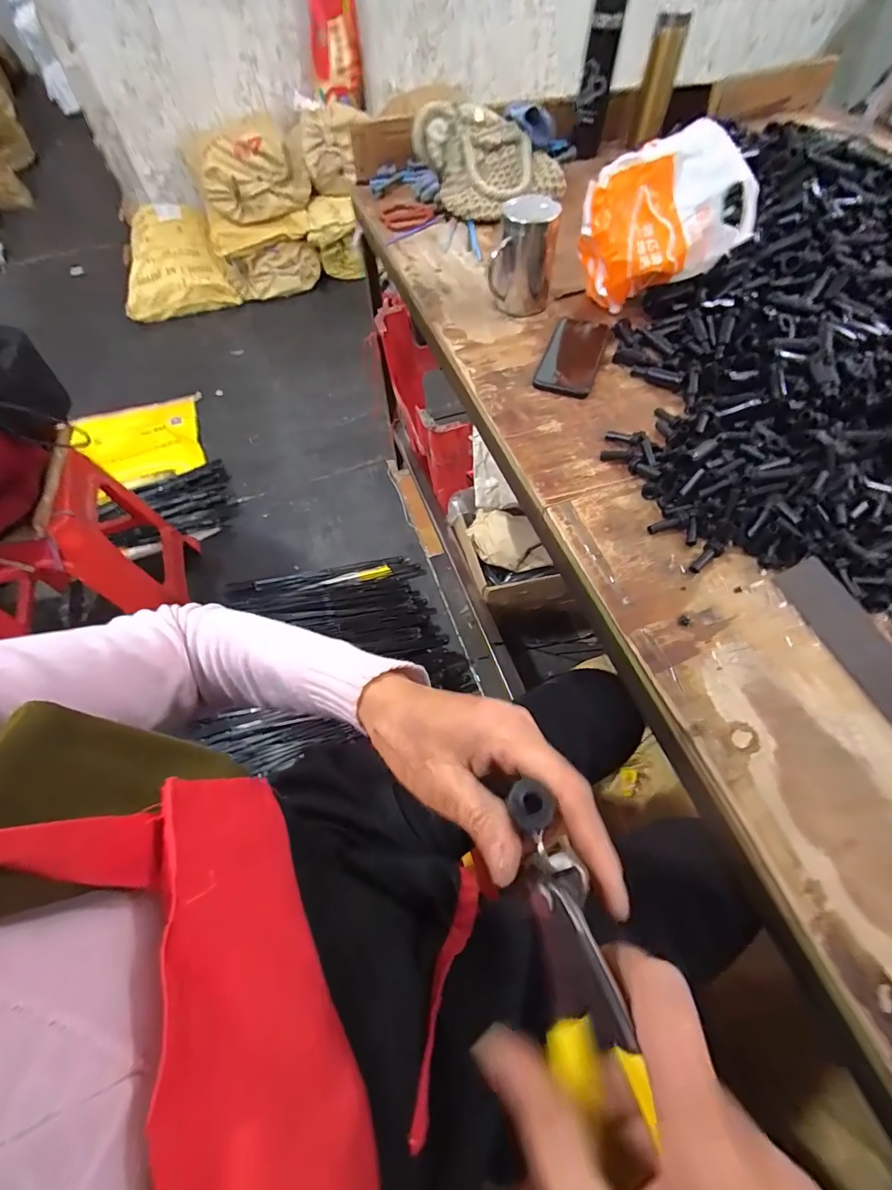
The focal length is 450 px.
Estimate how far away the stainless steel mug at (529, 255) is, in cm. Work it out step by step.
Edges: (532, 192), (513, 317)
Physical size ≈ 17.9 cm
Size in the image = sqrt((532 - 513)^2 + (317 - 192)^2) = 126 px
Distance from the camera = focal length * physical size / size in the image = 450 * 17.9 / 126 = 63.9 cm
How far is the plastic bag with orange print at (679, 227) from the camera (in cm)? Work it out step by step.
Edges: (579, 256), (754, 175)
Physical size ≈ 26.0 cm
Size in the image = sqrt((754 - 579)^2 + (256 - 175)^2) = 193 px
Distance from the camera = focal length * physical size / size in the image = 450 * 26.0 / 193 = 60.6 cm
